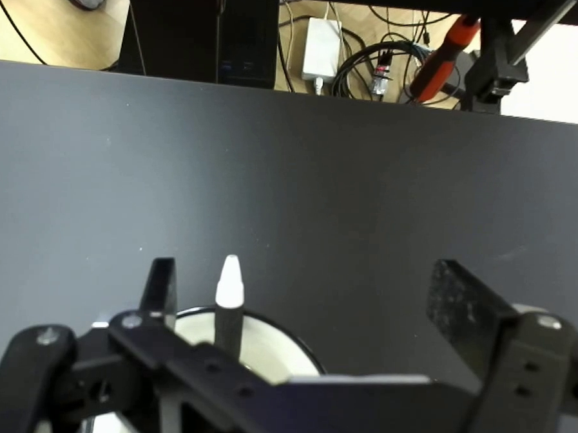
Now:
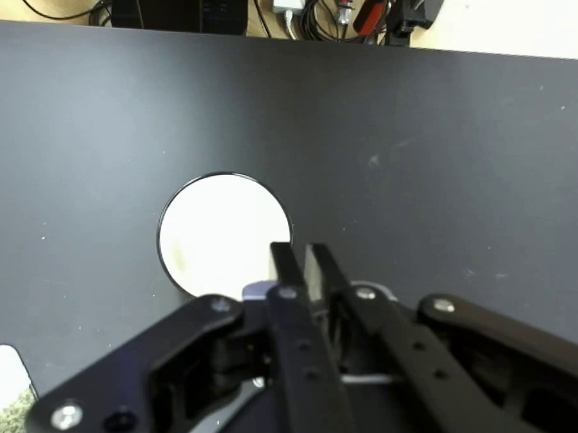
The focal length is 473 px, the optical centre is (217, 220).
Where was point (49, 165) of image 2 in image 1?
out of view
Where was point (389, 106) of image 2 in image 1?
[484, 195]
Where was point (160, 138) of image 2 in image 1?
[144, 222]
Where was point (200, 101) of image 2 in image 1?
[206, 173]
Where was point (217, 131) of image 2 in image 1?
[229, 218]
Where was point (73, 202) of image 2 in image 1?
[2, 314]
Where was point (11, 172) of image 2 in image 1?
out of view
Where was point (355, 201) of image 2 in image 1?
[437, 340]
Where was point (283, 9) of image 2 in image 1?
[313, 77]
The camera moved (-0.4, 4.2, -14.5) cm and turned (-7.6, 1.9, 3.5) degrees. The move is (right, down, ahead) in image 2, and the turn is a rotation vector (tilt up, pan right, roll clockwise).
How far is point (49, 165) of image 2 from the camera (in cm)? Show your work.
Same point in image 1: out of view, so can't triangulate
Depth ≈ 43.1 cm
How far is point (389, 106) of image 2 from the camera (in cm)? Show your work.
Same point in image 1: (484, 195)
Lens distortion: small
Without the rotation = (484, 195) rotated by (7.6, -1.9, -3.5) degrees = (464, 116)
Shift in x = 464 − 389 = 75 px
Pixels from centre = 464 − 217 = 247 px
Depth = (focal length × move right − pixels from centre × move ahead) / shift = (473 × (-0.4) − 247 × (-14.5)) / 75 = (-189.2 − (-3581.5)) / 75 = 3392.3 / 75 = 45.2 cm
